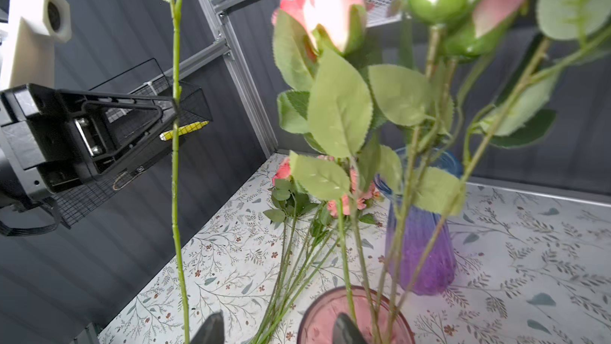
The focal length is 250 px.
[request] For alignment with the long stem at (350, 302), would you move the gripper left or right?
[reply] right
[request] left or right for the blue-to-purple vase
[reply] right
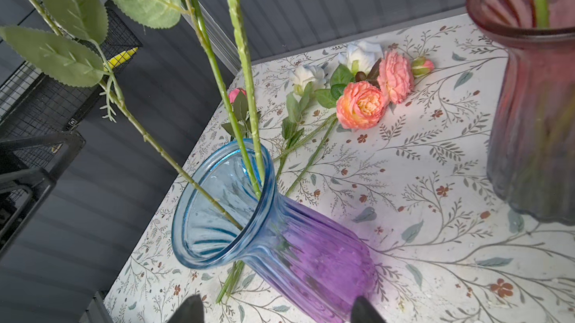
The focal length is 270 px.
[request] For alignment with the red vase, would you move the gripper left or right?
[reply] right
[request] left or right for the pink rose at (363, 102)
[reply] right
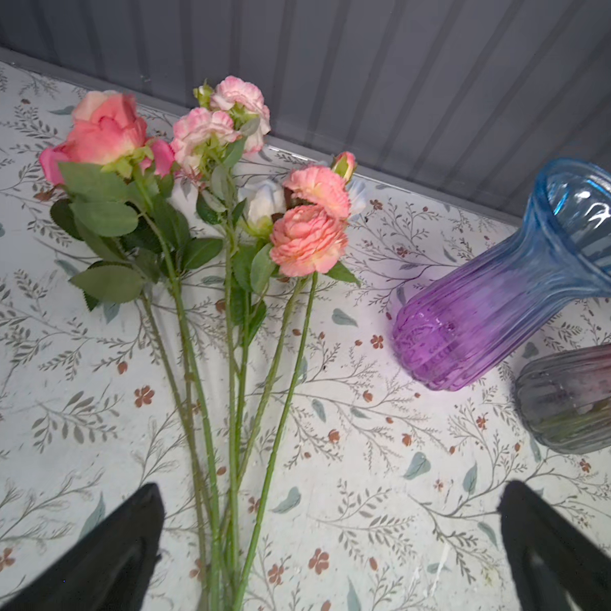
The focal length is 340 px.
[request] For alignment with the pink vase at (601, 393), would you move the gripper left or right?
[reply] right
[request] left or right for the stem at (271, 467)
[reply] left
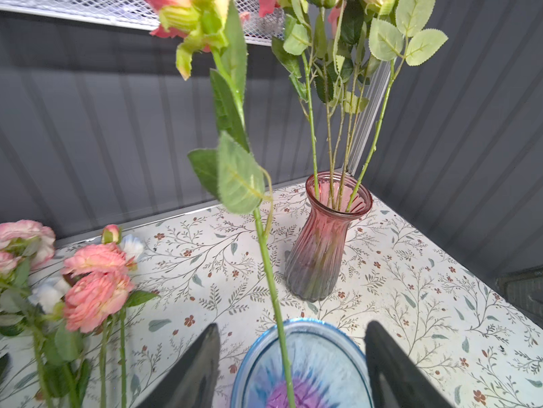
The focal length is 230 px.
[request] For alignment with the pink rose at (96, 298), would you move the gripper left or right?
[reply] left
